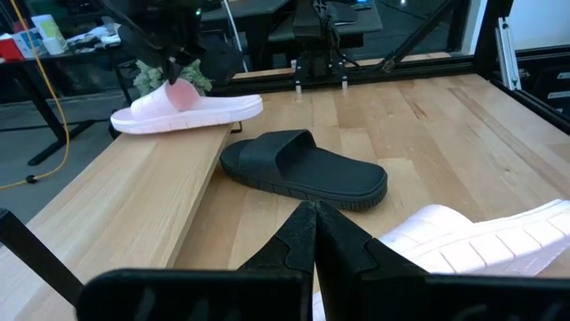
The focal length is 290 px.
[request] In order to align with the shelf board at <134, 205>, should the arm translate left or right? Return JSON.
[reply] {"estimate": "left"}
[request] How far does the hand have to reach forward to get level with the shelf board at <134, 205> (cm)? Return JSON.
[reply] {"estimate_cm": 20.8}
